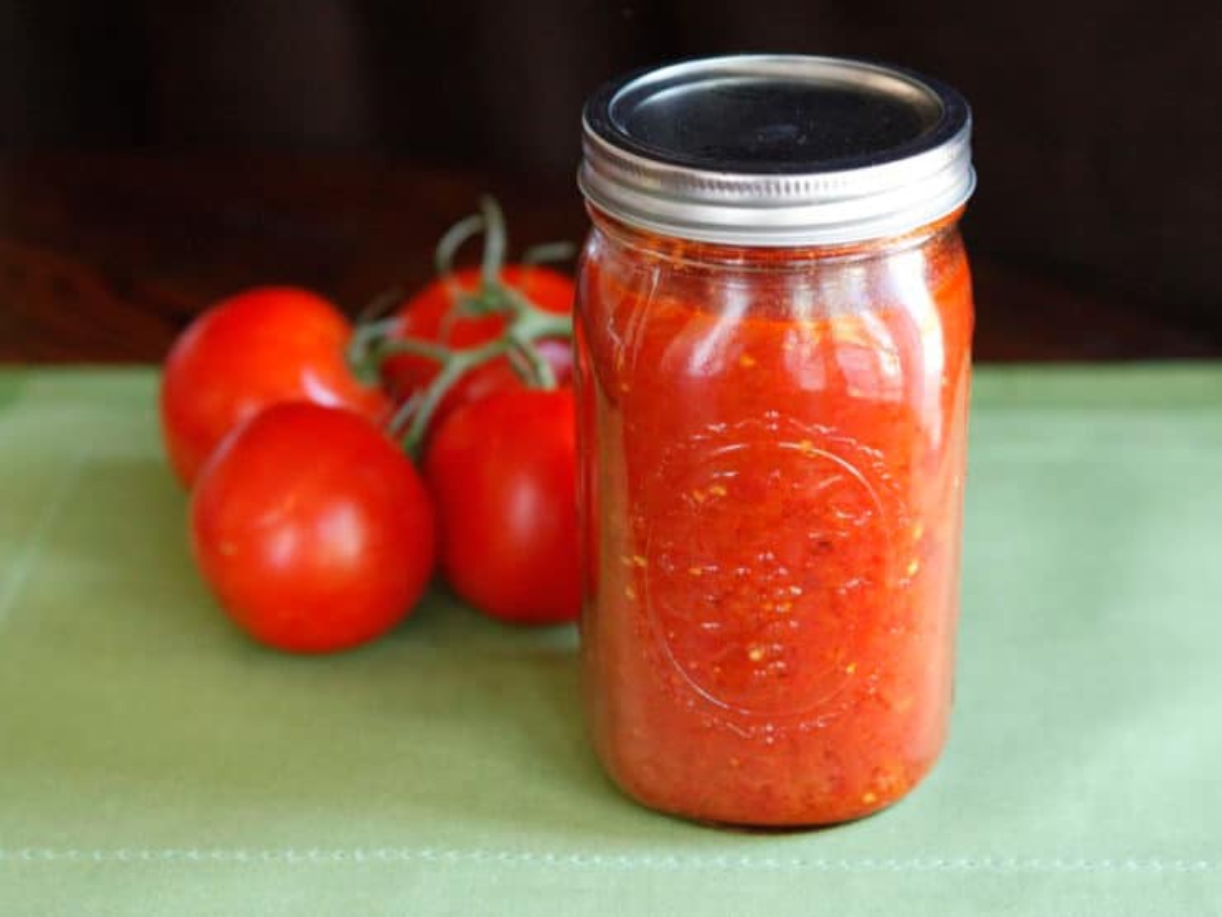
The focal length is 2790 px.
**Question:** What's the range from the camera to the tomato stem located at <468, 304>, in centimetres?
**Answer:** 85.0 cm

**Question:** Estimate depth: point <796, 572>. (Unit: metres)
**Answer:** 0.673 m

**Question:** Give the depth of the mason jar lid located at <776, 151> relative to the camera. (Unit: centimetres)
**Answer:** 65.3 cm

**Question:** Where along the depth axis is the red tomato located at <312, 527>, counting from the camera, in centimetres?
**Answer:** 76.5 cm

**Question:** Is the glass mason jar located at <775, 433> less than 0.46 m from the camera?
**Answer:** no

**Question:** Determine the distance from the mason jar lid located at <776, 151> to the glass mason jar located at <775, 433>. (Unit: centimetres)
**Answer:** 6.6 cm

